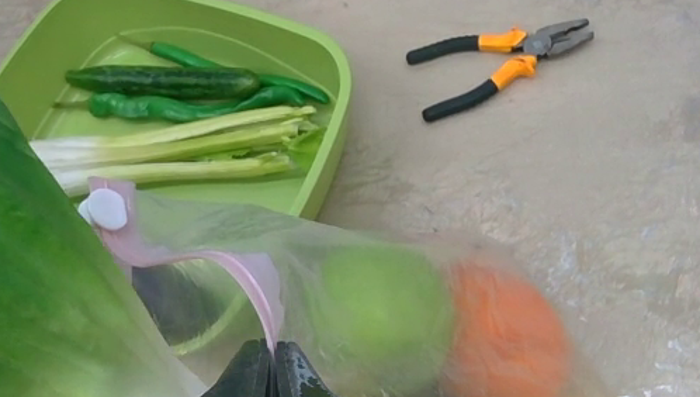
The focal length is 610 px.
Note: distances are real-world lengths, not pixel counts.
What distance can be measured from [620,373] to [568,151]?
160mm

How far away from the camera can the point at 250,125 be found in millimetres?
524

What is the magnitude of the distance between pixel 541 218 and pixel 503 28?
170mm

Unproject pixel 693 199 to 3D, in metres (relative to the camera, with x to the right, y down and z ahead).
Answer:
(0.230, 0.001, 0.437)

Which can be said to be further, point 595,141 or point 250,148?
point 250,148

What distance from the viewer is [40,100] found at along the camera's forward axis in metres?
0.59

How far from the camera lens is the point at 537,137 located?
1.579 feet

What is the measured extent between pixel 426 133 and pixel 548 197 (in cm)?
10.7

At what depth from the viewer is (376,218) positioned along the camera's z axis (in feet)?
1.60

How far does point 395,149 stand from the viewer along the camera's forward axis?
1.664 feet

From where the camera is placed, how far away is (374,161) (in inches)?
19.99

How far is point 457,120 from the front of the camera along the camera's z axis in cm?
50.3

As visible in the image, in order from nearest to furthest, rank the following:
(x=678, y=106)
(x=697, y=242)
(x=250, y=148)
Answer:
(x=697, y=242) → (x=678, y=106) → (x=250, y=148)

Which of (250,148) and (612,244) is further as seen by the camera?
(250,148)

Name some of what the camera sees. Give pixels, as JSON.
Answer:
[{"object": "green fruit", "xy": [378, 309]}, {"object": "pinkish zipper", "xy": [238, 269]}]

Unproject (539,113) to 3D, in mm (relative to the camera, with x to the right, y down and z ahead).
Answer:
(144, -65, 489)

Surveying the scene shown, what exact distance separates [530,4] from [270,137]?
0.798 ft

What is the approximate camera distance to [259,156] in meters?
0.52
